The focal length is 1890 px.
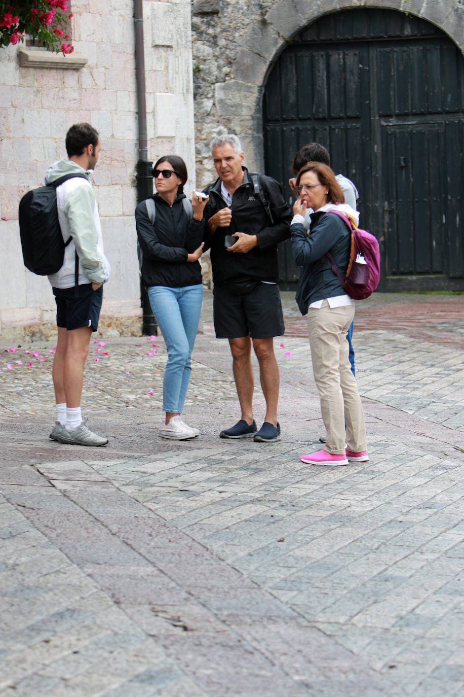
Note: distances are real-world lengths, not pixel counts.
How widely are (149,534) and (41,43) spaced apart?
12795mm

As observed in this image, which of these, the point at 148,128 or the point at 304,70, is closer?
the point at 148,128

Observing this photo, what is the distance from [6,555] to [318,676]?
80.7 inches

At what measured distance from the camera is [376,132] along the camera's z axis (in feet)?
85.8

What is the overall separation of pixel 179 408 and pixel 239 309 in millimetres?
696

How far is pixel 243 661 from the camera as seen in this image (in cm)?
542

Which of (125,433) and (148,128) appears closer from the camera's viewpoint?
(125,433)

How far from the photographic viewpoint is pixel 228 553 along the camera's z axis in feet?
23.7

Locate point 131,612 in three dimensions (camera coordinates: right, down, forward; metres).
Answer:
(-0.32, 0.84, 6.04)

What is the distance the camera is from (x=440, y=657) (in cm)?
560

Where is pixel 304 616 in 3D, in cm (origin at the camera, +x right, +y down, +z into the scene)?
(23, 87, 610)

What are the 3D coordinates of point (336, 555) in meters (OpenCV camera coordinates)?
(0.40, 0.79, 7.24)

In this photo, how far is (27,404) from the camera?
13500 millimetres

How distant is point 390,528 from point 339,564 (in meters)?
0.90

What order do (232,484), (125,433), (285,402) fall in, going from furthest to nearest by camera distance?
1. (285,402)
2. (125,433)
3. (232,484)

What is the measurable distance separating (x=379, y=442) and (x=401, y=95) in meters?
15.4

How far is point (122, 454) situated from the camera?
10.5 meters

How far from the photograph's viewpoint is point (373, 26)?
2575 centimetres

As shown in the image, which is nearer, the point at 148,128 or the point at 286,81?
the point at 148,128

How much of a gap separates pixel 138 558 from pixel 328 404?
3.11 meters

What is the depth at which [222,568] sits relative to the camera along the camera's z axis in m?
6.91

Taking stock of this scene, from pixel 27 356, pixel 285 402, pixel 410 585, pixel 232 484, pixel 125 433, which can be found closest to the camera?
pixel 410 585

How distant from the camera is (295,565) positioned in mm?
7020
